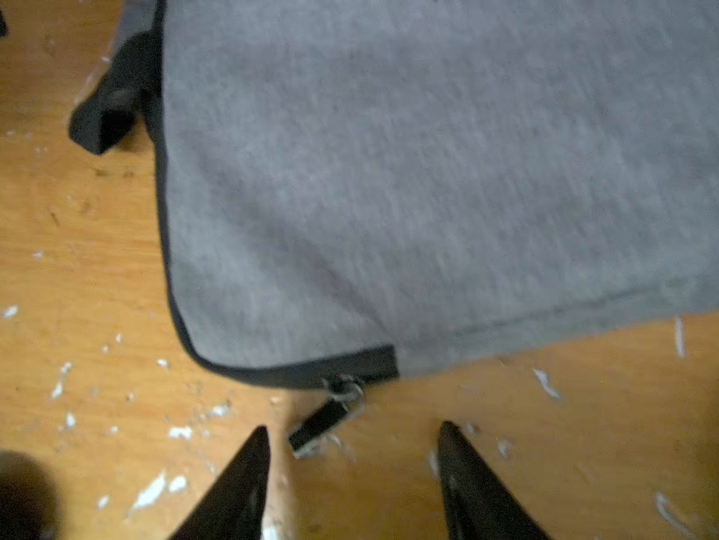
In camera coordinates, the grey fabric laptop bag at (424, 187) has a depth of 10.2 cm.
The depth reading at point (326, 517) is 9.9 cm.
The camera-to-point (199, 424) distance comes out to 10.8 cm.
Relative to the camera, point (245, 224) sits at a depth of 10.4 cm.
